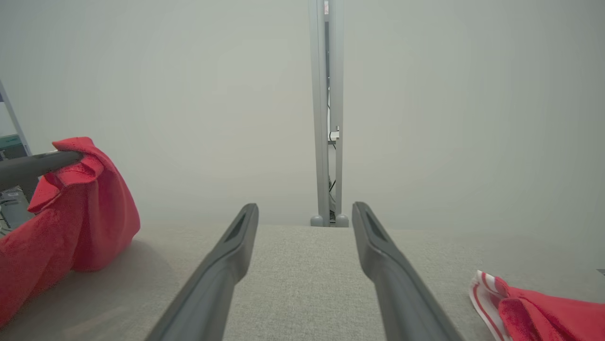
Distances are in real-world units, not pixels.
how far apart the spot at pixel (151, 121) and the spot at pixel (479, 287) 79.0 cm
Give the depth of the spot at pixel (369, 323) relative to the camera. 21.6 cm
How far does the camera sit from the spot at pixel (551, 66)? 47.5 cm
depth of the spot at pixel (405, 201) 64.3 cm
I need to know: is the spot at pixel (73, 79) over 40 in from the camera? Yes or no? No
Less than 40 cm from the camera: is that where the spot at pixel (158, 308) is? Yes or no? Yes
